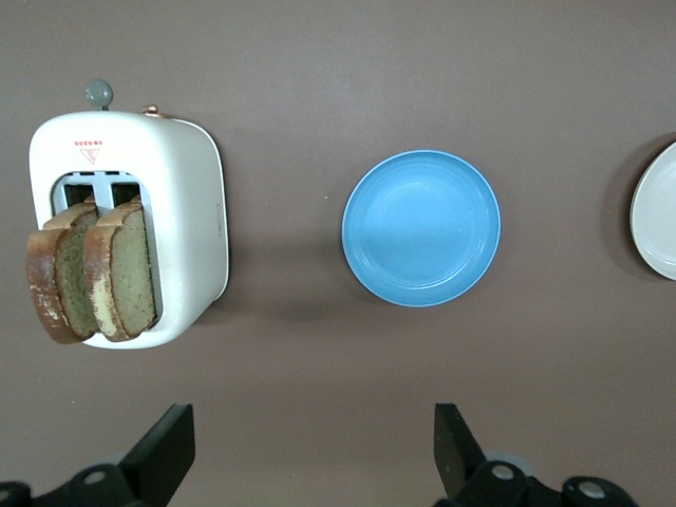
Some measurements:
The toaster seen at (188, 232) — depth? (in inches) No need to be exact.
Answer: 15
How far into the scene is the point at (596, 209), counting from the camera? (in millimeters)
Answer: 530
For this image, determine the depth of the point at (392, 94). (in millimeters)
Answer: 492
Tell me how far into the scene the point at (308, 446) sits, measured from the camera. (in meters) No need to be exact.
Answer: 0.61
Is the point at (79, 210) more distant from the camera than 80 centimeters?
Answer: No
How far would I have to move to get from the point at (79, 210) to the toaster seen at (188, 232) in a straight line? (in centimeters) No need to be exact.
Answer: 9
